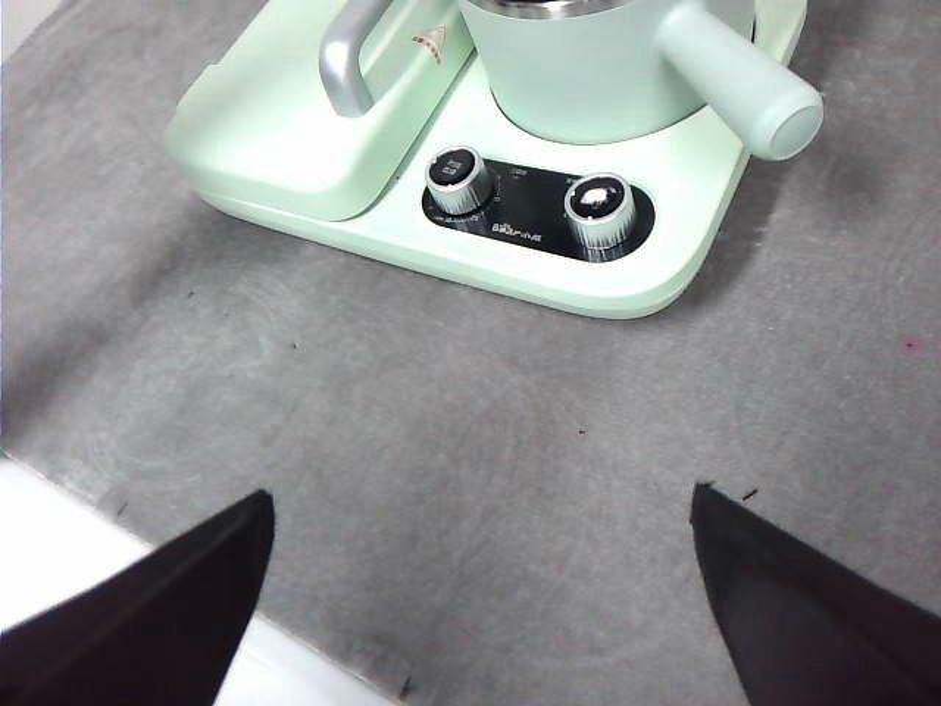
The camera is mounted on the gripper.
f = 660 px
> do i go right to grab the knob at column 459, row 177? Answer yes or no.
no
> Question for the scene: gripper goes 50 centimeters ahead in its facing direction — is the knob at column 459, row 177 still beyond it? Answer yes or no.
no
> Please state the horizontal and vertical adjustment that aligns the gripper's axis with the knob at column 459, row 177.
1.3 centimeters left and 3.0 centimeters up
